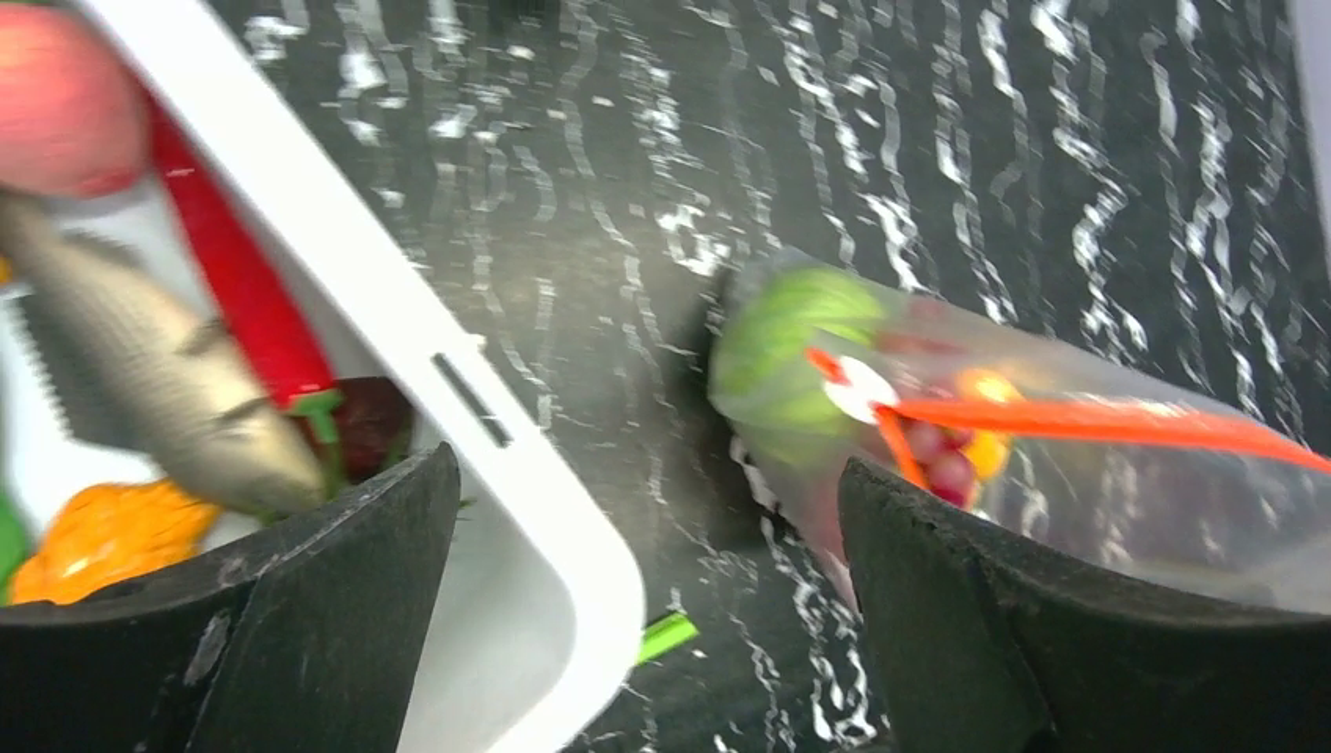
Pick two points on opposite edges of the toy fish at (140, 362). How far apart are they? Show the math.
Real size ≈ 4.7 cm
Opposite edges: (105, 388), (201, 319)
Size in pixels = √((201 - 105)² + (388 - 319)²) = 118 px
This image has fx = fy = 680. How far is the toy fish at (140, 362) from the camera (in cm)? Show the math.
Depth = focal length · real size / size in pixels = 680 · 4.7 / 118 = 27.1 cm
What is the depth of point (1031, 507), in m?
0.460
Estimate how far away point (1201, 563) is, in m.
0.509
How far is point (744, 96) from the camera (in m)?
0.391
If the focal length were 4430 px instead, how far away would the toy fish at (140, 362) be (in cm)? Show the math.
Depth = focal length · real size / size in pixels = 4430 · 4.7 / 118 = 176.4 cm
